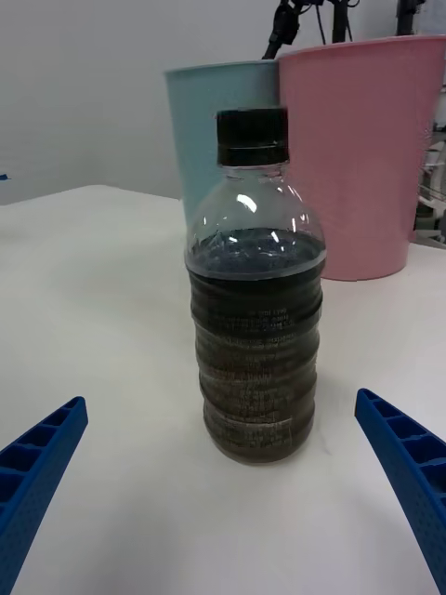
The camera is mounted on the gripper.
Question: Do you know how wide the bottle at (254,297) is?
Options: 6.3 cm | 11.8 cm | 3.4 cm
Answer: 6.3 cm

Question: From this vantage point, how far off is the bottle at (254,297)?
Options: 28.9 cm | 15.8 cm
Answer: 15.8 cm

